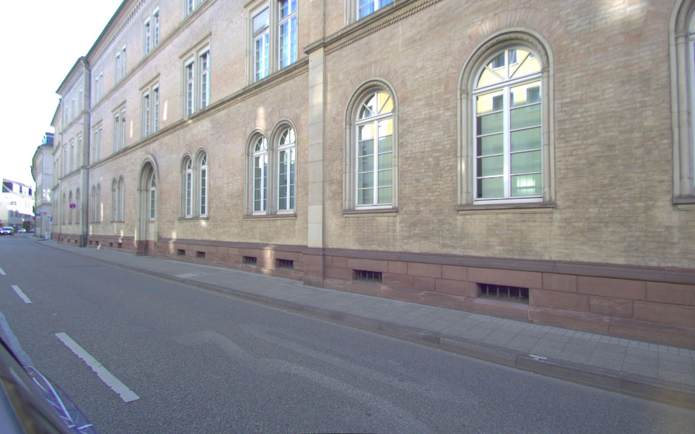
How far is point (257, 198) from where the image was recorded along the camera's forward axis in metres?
12.2

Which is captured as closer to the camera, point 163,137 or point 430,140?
point 430,140

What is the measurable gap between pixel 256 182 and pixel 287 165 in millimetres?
1933

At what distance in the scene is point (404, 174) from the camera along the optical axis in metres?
7.28

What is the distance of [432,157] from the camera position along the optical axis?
22.5ft

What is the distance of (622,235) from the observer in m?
4.85

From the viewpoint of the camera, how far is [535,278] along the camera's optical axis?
216 inches

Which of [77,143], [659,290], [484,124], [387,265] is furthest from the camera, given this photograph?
[77,143]

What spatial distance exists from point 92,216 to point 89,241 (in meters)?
1.77

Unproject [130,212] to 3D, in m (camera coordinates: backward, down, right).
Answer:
(-20.51, -0.21, -12.04)

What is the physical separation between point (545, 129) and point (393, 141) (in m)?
3.34

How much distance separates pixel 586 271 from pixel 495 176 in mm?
2070

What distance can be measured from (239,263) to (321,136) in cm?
548

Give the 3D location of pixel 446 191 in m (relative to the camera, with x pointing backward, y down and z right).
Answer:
(-6.65, -0.44, 1.91)

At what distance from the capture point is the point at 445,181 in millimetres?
6644

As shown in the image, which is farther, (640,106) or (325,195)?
(325,195)

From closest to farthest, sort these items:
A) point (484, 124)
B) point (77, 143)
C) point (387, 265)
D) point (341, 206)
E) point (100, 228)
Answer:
point (484, 124)
point (387, 265)
point (341, 206)
point (100, 228)
point (77, 143)

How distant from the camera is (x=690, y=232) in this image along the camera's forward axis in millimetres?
4416

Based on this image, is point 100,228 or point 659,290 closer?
point 659,290

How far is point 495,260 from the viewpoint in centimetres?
599

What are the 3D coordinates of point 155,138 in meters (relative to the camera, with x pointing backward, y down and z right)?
(-17.82, -3.71, -9.21)

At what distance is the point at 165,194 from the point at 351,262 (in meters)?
12.2

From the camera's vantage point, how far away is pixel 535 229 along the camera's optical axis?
18.3ft
